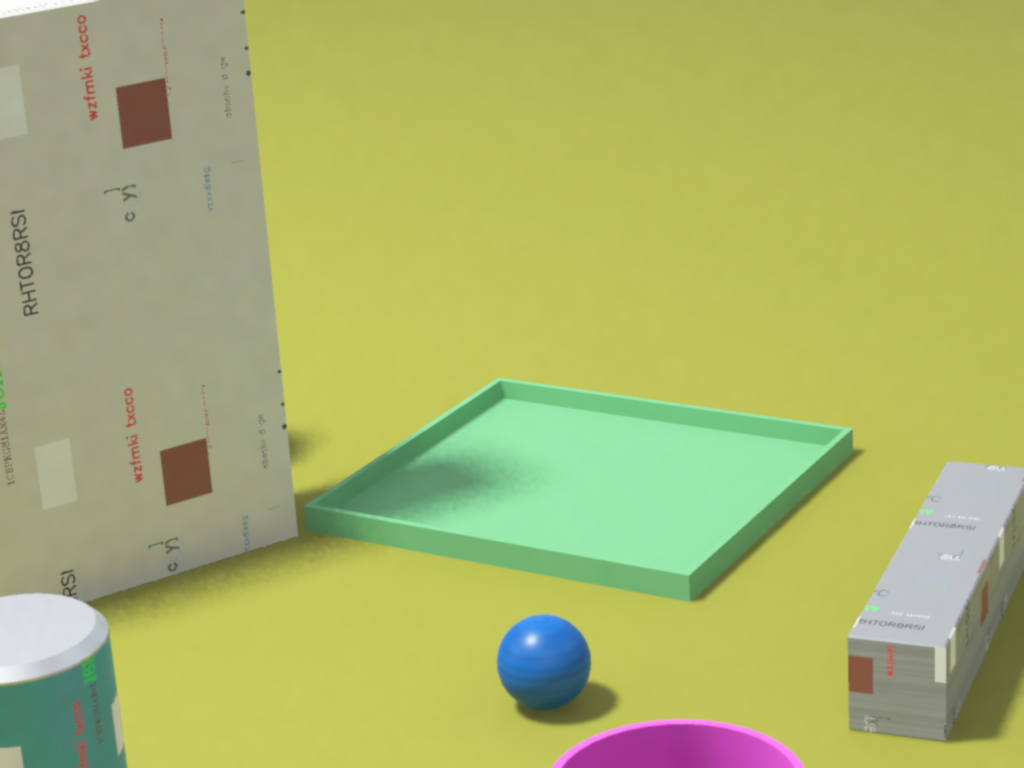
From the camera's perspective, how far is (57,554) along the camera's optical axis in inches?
45.34

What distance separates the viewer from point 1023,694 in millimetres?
1026

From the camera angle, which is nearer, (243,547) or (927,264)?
(243,547)

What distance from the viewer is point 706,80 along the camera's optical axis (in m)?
2.05

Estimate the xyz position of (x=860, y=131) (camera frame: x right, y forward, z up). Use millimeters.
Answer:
(265, 1873, 192)

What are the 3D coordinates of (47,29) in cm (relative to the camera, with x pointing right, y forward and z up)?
(-20.3, 108.1, 15.5)

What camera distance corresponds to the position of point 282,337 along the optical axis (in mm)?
1509

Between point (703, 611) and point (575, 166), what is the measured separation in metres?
0.76

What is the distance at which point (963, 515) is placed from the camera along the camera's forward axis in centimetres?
109.4

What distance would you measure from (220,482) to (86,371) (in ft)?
0.31

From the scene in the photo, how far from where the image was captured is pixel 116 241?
1.13 m

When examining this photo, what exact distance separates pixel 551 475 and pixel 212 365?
198 mm

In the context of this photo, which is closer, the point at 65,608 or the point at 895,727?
the point at 65,608

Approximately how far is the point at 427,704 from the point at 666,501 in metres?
0.23

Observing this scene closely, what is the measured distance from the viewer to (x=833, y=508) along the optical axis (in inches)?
47.89

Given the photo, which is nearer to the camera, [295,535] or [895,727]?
[895,727]

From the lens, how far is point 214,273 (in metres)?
1.16
